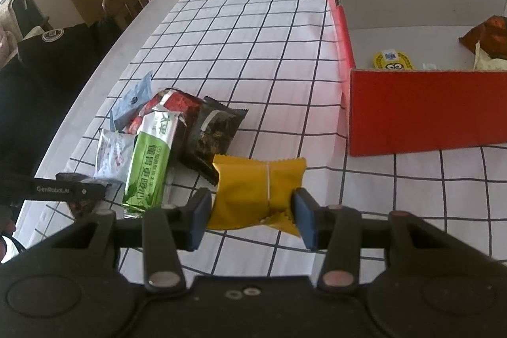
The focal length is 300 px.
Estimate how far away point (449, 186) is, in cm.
21.5
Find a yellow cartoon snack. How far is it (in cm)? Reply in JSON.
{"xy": [391, 60], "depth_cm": 30.8}
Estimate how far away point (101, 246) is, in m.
0.07
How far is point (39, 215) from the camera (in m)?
0.31
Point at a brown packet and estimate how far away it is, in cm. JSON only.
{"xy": [497, 36], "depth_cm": 22.9}
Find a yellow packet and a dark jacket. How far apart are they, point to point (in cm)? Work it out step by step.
Yellow packet: pixel (254, 193), depth ≈ 12.5 cm
Dark jacket: pixel (41, 62), depth ≈ 65.6 cm
Difference across the image ≈ 63.1 cm
Depth difference = 65.6 - 12.5 = 53.1 cm
Total distance = √(difference across the image² + depth difference²) = √(63.1² + 53.1²) = 82.5 cm
